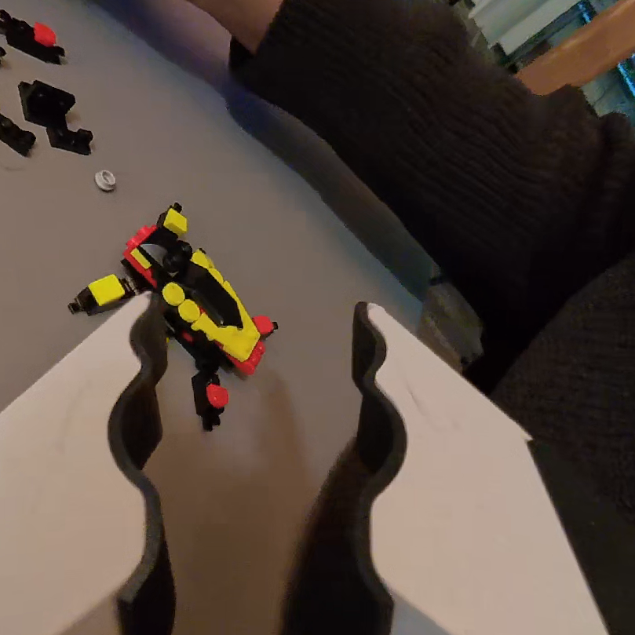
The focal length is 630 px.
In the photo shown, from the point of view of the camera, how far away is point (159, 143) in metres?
0.287

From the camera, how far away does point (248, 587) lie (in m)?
0.206

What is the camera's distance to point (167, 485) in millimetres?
201

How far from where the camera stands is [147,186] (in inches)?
10.45

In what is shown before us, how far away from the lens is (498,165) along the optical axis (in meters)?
0.346
